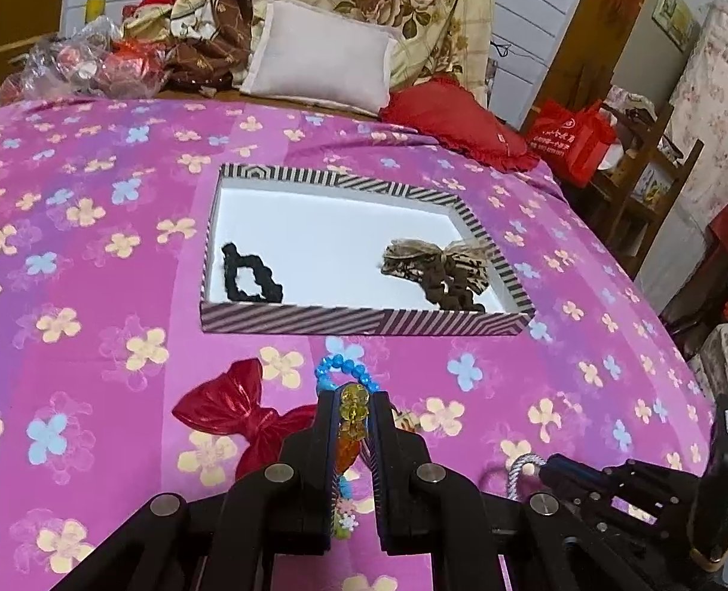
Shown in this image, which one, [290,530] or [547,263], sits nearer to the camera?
[290,530]

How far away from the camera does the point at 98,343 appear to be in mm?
234

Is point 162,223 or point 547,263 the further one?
point 547,263

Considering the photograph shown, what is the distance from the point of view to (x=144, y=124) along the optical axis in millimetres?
509

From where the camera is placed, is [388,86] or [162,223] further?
[388,86]

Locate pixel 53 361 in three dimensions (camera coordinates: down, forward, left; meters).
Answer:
(0.048, 0.207, 0.240)

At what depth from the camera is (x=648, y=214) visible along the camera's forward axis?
114.9cm

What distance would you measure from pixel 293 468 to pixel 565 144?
1461 millimetres

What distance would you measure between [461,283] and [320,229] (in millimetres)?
169

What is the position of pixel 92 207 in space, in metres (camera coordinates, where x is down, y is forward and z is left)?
(-0.105, 0.328, 0.306)

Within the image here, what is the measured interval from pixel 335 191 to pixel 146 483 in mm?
392

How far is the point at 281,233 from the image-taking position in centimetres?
39.0

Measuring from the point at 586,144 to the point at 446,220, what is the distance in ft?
3.31

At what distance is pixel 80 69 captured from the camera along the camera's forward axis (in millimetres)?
588

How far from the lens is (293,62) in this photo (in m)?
0.83

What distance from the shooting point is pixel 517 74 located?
3.871 ft

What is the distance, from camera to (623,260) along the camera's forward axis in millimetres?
1314

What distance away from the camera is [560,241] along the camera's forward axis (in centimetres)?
64.1

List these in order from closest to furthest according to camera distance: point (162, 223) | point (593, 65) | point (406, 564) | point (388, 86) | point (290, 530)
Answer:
point (290, 530), point (406, 564), point (162, 223), point (388, 86), point (593, 65)

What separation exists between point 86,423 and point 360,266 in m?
0.30

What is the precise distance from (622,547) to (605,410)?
250 mm

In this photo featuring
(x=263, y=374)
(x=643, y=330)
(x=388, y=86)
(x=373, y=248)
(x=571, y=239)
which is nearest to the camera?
(x=263, y=374)

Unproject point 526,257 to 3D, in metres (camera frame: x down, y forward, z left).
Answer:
(-0.061, 0.535, -0.253)
